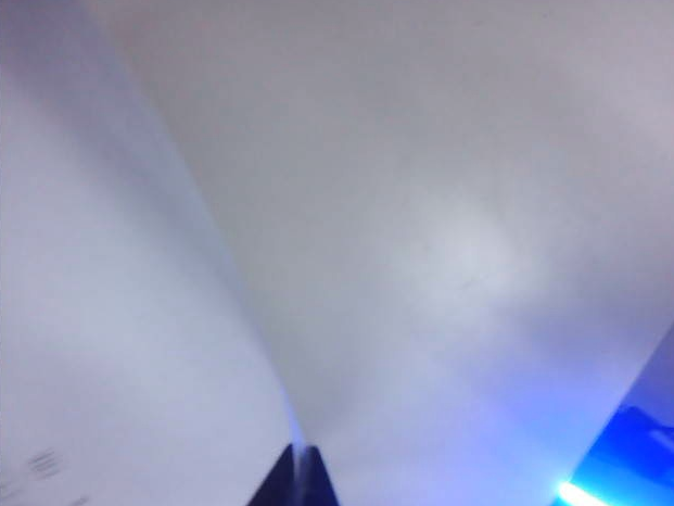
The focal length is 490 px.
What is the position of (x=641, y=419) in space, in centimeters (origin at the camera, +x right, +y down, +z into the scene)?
(14.0, 7.7, 22.3)

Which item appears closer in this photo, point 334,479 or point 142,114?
point 334,479

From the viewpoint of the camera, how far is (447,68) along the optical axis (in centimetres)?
24.6

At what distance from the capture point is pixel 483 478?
223 millimetres

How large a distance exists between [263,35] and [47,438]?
21.9cm

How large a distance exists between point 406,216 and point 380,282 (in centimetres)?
3.5

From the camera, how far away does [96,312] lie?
9.37 inches

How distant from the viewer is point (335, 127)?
0.245m

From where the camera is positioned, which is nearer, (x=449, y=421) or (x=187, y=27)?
(x=449, y=421)

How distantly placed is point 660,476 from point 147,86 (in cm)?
30.7

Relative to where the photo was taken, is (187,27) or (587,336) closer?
(587,336)

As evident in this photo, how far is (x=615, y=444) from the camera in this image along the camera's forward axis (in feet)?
0.730

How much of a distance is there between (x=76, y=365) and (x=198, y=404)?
0.060 meters

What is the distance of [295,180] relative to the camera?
0.242 meters

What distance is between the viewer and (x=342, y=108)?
9.68 inches

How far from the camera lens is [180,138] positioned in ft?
0.811

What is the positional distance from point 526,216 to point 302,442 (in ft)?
0.493

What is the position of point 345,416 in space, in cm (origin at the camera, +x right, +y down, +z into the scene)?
(0.4, 7.6, 22.8)

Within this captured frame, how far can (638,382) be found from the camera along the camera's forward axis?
22.5cm

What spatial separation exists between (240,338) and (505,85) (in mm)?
179

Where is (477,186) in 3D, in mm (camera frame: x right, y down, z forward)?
(68, -32, 238)
